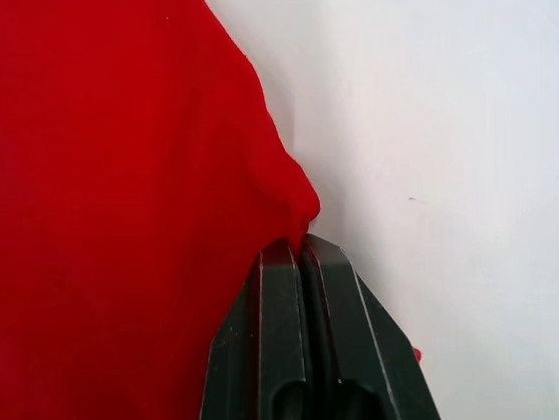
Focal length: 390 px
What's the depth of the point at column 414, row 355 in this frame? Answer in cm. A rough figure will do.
About 6 centimeters.
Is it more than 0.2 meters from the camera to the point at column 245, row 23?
No.
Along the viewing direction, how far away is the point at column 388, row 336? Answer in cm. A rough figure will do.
About 6 centimeters.
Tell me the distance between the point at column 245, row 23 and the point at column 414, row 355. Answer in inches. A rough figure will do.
About 4 inches.
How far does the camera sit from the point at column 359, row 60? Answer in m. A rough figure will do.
About 0.11 meters.
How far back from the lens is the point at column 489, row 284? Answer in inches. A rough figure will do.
About 4 inches.
